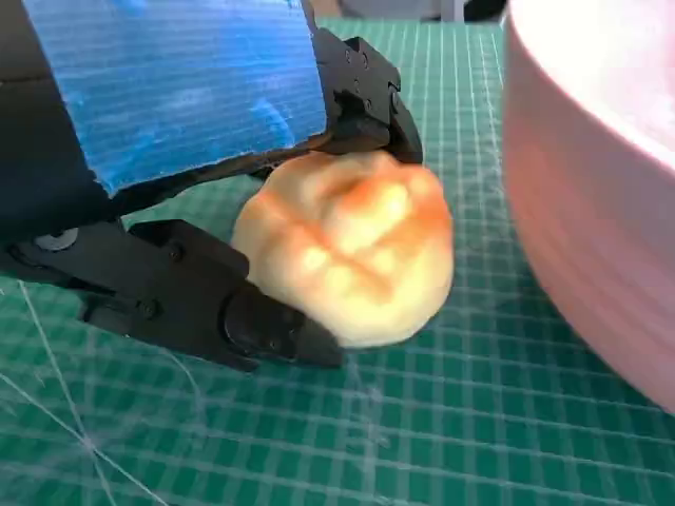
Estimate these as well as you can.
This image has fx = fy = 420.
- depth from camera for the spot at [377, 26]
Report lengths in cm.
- Depth: 33.6 centimetres.
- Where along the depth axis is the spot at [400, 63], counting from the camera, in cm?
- The spot at [400, 63] sits about 29.0 centimetres away.
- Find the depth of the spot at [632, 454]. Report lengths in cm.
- Its depth is about 12.4 centimetres.
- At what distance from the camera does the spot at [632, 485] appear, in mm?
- Maybe 119 millimetres.
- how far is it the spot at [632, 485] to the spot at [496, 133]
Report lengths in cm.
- Just about 17.7 centimetres.
